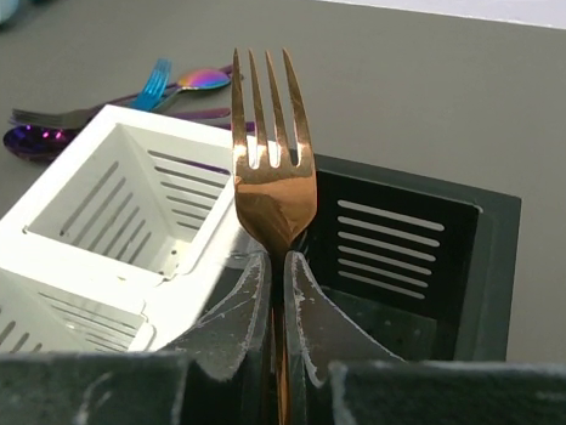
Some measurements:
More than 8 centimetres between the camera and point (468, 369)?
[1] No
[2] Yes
[1]
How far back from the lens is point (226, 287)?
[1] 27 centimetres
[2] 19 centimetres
[2]
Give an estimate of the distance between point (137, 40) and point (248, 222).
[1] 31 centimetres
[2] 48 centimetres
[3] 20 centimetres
[2]
